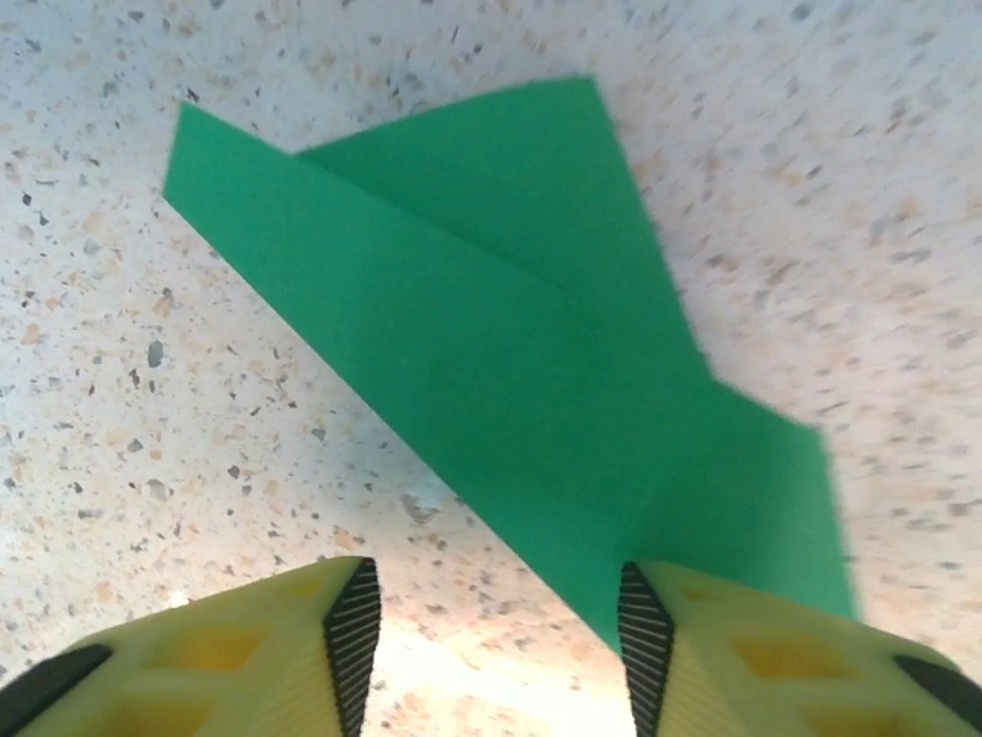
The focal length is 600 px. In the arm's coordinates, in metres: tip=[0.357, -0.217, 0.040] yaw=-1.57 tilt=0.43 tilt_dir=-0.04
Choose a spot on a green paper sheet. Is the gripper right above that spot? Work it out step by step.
Green paper sheet: pixel (462, 254)
Spot straight below the gripper: (498, 530)
Offset right in the picture ≈ -0.006 m
Offset up in the picture ≈ 0.055 m
Picture right, in the arm's axes = (cos(yaw), sin(yaw)) = (cos(-1.57), sin(-1.57)) = (0.001, -1.000)
Picture up, in the arm's axes = (-sin(yaw), cos(yaw)) = (1.000, 0.001)
Move = offset right * picture right + offset up * picture up = -0.006 * (0.001, -1.000) + 0.055 * (1.000, 0.001) = (0.055, 0.006) m
Goal = tip + move = (0.357, -0.217) + (0.055, 0.006) = (0.412, -0.211) m
Length of the move = sqrt(0.055^2 + 0.006^2) = 0.055 m
Lined up (within 0.02 m)? 0.055 >= 0.02, so no
